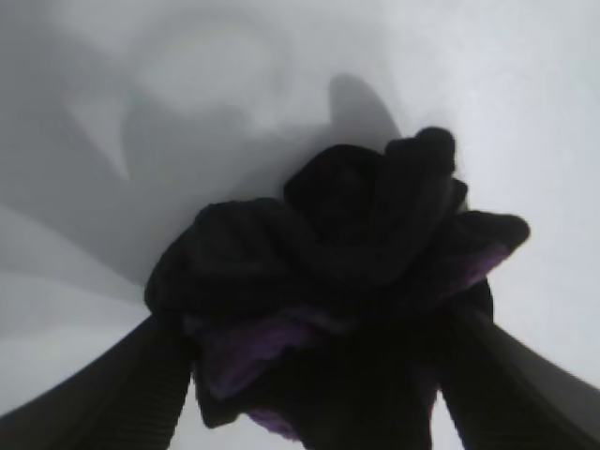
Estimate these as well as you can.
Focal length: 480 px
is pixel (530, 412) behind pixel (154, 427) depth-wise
no
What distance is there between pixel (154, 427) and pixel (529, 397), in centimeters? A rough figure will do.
Best guess: 7cm.
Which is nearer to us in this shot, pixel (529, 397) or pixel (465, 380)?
Pixel (529, 397), by the look of it.
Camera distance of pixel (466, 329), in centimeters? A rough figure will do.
I'd estimate 10cm.
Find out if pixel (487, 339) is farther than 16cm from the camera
no
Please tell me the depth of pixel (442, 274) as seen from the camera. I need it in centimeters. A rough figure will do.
Pixel (442, 274) sits about 10cm away.
